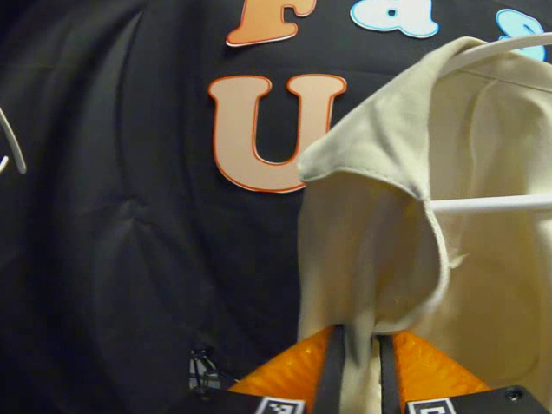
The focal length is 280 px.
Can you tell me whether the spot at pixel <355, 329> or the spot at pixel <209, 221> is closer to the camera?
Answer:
The spot at pixel <355, 329>
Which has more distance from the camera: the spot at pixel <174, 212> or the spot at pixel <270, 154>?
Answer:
The spot at pixel <174, 212>
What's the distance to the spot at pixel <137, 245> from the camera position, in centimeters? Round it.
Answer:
About 71 cm
